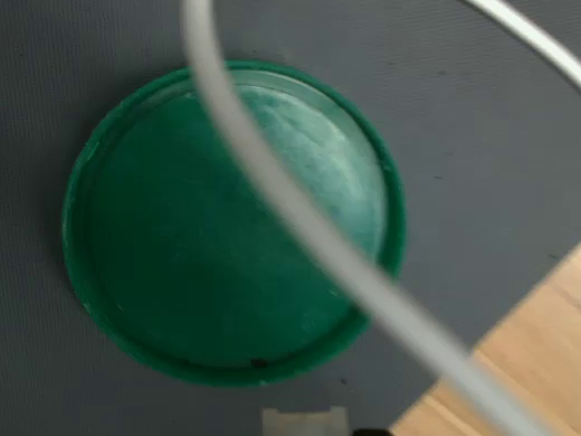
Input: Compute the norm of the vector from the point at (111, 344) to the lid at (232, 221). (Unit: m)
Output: Around 0.051 metres.
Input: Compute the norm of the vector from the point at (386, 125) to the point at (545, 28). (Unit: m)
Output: Around 0.048 metres.
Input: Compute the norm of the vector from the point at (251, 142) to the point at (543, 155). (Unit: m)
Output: Around 0.082 metres.
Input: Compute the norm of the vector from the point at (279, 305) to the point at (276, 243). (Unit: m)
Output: Around 0.018 metres.
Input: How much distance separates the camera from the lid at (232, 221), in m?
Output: 0.183 metres.
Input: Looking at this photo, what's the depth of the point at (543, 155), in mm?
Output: About 193 millimetres from the camera.
